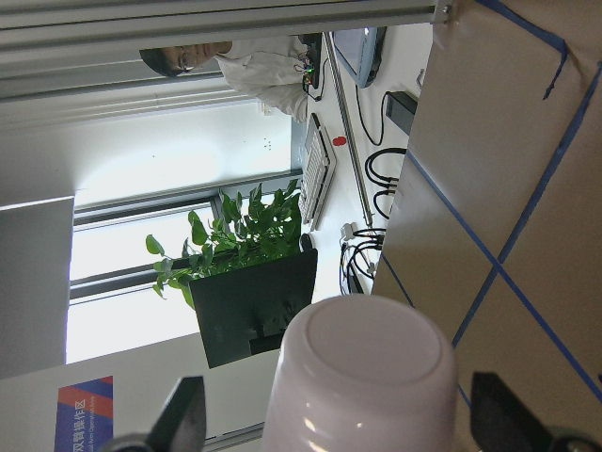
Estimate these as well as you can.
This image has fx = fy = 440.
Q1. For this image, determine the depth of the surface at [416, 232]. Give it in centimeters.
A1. Approximately 70.1 centimeters

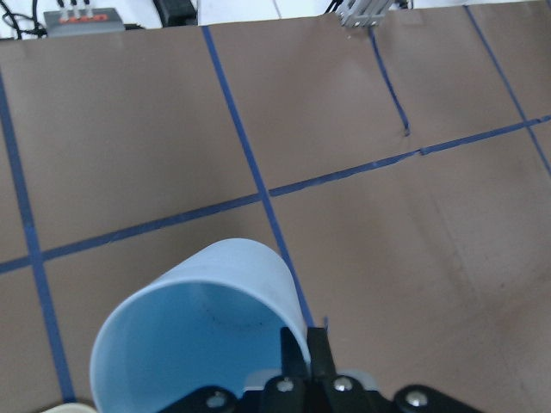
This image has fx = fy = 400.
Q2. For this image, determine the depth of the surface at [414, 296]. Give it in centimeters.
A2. Approximately 49.7 centimeters

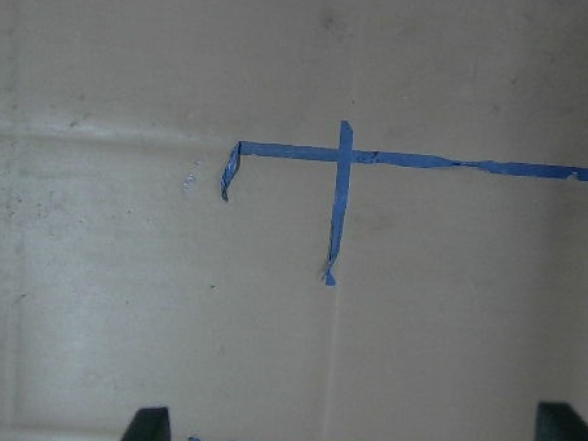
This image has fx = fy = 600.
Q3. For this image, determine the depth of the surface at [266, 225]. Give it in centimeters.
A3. Approximately 47.0 centimeters

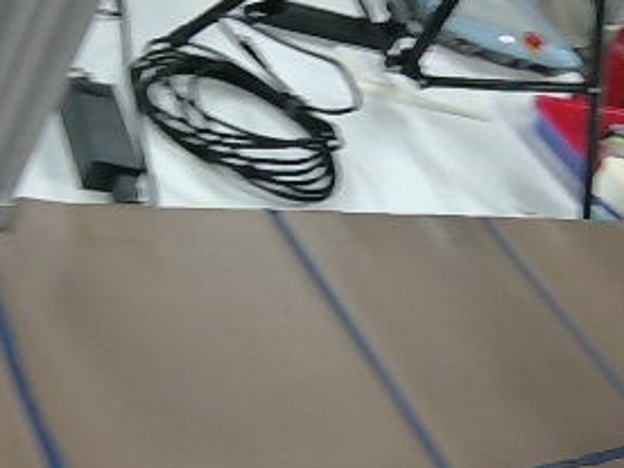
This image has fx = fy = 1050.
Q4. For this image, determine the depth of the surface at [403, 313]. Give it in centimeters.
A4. Approximately 74.7 centimeters

